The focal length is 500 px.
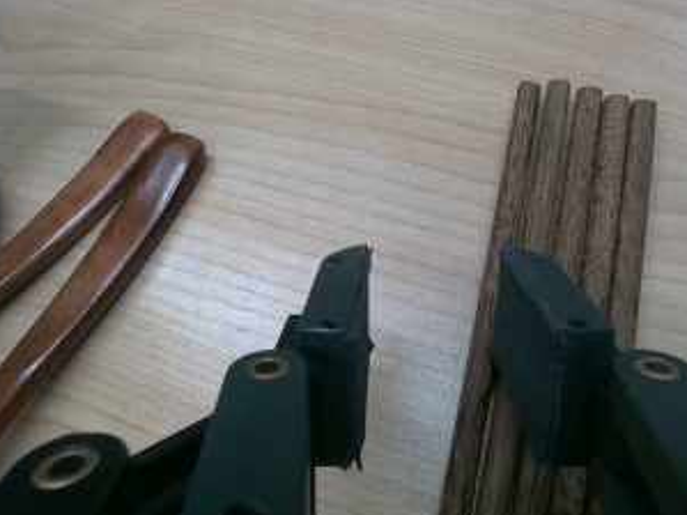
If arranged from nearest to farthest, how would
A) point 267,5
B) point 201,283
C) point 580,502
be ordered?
point 580,502 → point 201,283 → point 267,5

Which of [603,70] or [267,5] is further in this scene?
[267,5]

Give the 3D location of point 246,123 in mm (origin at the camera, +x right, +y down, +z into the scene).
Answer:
(-30, -43, 163)

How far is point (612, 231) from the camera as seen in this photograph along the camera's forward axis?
114 mm

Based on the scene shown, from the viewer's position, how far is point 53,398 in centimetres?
12.8

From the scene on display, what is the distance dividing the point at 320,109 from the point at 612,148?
3.44 inches

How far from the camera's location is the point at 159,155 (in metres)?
0.15

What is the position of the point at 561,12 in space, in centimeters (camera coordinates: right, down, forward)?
(7.5, -8.4, 16.3)

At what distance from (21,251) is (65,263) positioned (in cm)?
1.0

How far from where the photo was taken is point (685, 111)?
13.6 cm

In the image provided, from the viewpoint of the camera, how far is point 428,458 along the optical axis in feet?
0.35

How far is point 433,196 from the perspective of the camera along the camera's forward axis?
13.7 centimetres

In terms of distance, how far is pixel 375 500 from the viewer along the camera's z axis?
104 millimetres

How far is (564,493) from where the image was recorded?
92mm

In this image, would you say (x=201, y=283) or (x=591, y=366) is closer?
(x=591, y=366)

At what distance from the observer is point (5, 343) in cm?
13.8

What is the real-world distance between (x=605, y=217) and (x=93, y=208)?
139 millimetres

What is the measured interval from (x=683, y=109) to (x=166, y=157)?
0.15 meters

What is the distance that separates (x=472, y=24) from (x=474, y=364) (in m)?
0.12

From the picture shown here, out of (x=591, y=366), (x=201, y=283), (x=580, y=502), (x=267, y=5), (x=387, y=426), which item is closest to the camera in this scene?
(x=591, y=366)

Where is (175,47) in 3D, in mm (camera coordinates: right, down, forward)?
(-60, -77, 187)

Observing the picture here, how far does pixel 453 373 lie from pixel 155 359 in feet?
0.24

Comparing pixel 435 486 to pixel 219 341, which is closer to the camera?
pixel 435 486
